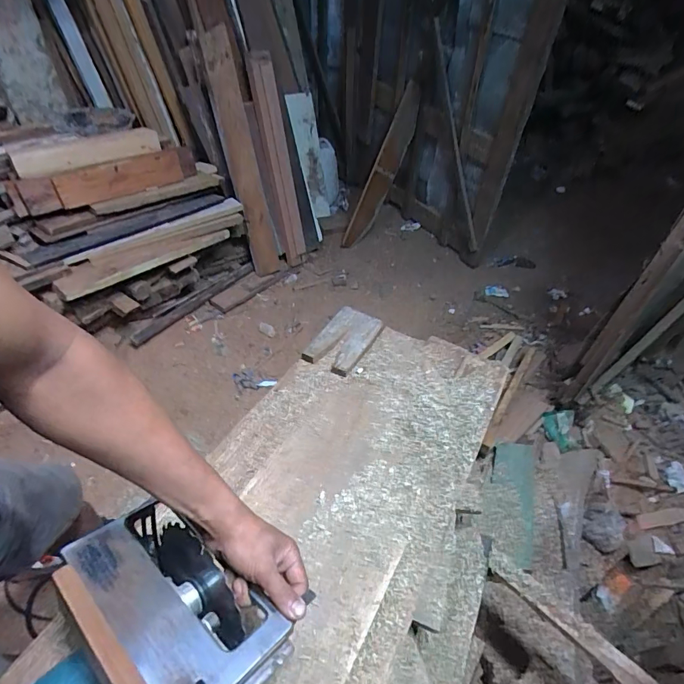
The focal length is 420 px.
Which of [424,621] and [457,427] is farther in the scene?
[457,427]

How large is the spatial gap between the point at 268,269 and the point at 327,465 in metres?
1.61

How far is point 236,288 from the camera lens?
2.07m

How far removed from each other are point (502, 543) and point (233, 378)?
1.12 metres

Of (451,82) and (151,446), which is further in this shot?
(451,82)

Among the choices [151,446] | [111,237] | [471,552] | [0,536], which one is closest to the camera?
[151,446]

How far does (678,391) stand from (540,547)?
4.369 feet

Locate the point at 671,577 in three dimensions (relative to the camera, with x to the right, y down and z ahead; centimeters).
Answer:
(106.6, 76.1, 136.0)

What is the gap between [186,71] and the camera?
193.7cm

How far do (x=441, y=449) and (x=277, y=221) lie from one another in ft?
5.13

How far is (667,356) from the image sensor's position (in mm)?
2066

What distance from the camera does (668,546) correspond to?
1349mm

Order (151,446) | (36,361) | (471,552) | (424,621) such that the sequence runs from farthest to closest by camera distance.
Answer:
(471,552) → (424,621) → (151,446) → (36,361)

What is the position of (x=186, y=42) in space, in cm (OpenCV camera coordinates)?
(-70.1, -135.2, 190.1)

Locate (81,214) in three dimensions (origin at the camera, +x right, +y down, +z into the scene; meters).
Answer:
(-0.955, -0.466, 1.543)

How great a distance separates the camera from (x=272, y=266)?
7.225ft

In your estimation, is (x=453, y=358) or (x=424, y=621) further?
(x=453, y=358)

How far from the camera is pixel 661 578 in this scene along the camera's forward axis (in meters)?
1.36

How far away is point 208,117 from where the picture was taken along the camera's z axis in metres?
1.98

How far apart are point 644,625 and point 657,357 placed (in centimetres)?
126.1

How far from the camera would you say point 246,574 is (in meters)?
0.44

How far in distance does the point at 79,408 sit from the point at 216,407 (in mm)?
1288

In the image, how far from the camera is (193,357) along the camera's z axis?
175.8 centimetres
